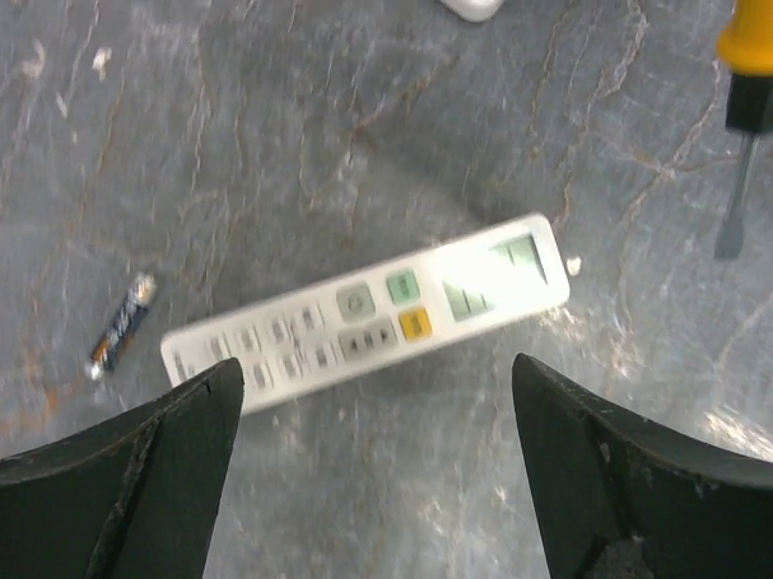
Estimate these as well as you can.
Would moving the battery at (134, 308) rightward in the camera view bring it horizontally closer to the screwdriver at (750, 43)?
yes
If the image were spun a whole turn in its own plane, would the battery at (134, 308) lie to the left or right of the white remote control at (312, 337)?
left
From the camera's view, to catch the screwdriver at (750, 43) before it topples sideways into the white remote control at (312, 337), put the support on its left or right side?
left
